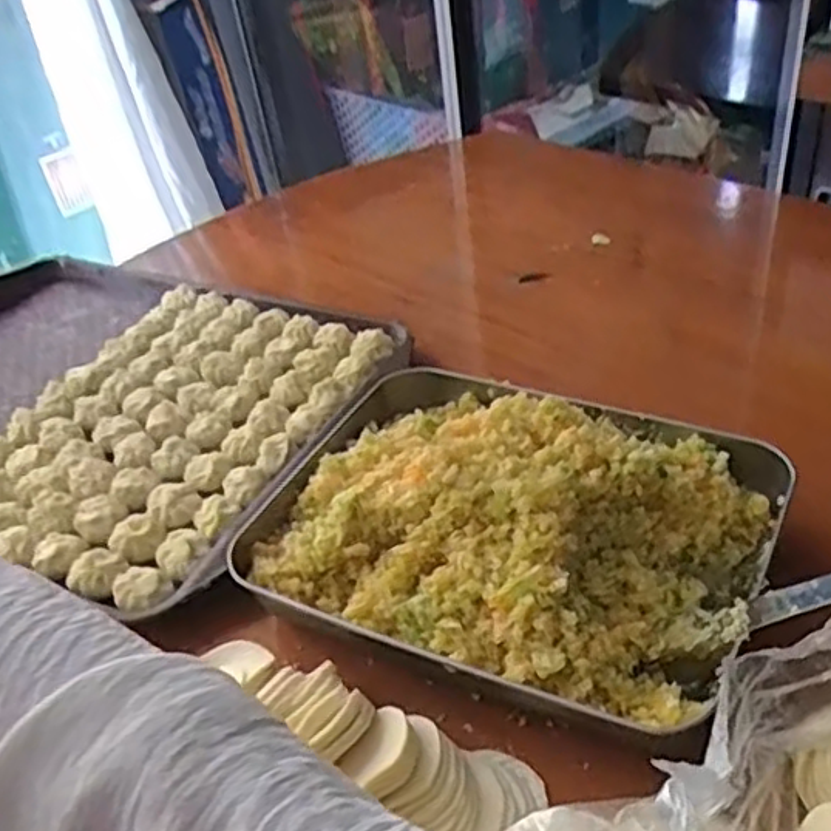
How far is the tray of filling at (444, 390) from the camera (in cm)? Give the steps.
Edges: (223, 553), (711, 715)
Physical size ≈ 26.6 cm
Apparent size = √((711 − 223)² + (715 − 553)²) = 514 px
Focal length ≈ 880 px
Distance from the camera = focal length × physical size ÷ apparent size = 880 × 26.6 ÷ 514 = 45.5 cm
